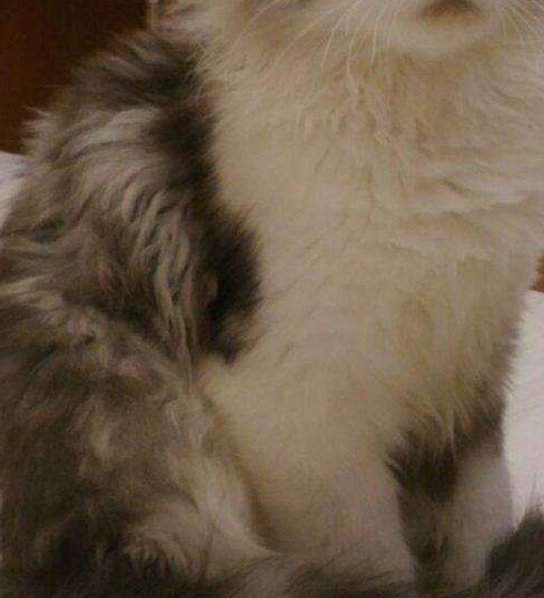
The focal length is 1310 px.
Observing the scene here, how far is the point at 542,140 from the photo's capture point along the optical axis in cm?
116

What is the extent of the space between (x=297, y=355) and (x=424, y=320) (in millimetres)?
113

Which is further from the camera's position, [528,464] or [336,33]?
[528,464]

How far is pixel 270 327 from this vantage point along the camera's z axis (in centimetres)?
106

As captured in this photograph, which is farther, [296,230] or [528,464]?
[528,464]

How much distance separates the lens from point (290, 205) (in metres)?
1.07

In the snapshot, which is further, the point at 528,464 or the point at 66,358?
the point at 528,464

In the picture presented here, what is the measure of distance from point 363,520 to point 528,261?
0.26 m

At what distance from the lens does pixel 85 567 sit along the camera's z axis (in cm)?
104

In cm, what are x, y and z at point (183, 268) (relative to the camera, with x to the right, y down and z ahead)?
(-7, -3, 110)

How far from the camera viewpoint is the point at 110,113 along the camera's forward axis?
1202mm

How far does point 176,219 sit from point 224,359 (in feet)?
0.42

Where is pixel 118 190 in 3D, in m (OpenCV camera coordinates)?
(-0.13, -0.09, 1.13)

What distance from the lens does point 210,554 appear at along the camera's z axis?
41.4 inches

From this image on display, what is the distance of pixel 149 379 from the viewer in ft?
3.54

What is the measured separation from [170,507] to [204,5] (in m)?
0.48

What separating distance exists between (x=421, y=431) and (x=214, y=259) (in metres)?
0.25

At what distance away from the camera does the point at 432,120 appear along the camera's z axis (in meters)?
1.11

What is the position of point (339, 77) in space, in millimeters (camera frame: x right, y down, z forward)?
(58, -189, 1110)

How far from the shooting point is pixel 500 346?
1.19 m

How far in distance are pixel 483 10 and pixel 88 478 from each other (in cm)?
50
